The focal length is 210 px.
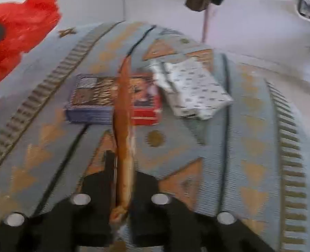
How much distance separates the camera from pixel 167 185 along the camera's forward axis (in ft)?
0.505

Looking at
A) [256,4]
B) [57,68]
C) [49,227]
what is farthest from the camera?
[256,4]

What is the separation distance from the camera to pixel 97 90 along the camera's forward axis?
20.3cm

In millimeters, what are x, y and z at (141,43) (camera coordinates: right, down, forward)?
(-17, -117, 287)

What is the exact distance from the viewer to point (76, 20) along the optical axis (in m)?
1.787

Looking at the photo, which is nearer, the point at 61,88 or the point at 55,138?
the point at 55,138

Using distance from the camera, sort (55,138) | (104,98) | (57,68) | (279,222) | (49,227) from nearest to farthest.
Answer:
(49,227) → (279,222) → (55,138) → (104,98) → (57,68)

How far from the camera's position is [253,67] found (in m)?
1.649

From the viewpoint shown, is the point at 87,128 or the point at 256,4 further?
the point at 256,4

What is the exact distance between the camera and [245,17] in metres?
1.401

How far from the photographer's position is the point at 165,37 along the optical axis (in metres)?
0.307

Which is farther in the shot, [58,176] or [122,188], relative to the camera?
[58,176]

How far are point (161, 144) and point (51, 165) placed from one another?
0.304 ft

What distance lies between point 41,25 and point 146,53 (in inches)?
5.52

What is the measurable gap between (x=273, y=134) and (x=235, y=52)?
1686mm

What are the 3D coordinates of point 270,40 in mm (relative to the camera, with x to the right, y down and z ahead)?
(991, -668, 1468)

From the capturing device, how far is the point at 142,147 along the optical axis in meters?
0.175

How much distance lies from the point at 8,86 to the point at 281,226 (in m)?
0.320

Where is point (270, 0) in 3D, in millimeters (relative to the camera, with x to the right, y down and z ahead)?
(934, -908, 1239)

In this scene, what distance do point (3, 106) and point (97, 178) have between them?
17.8 centimetres

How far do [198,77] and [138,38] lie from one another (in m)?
0.129

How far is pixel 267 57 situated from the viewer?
157.9 cm

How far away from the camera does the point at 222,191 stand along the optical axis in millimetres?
152
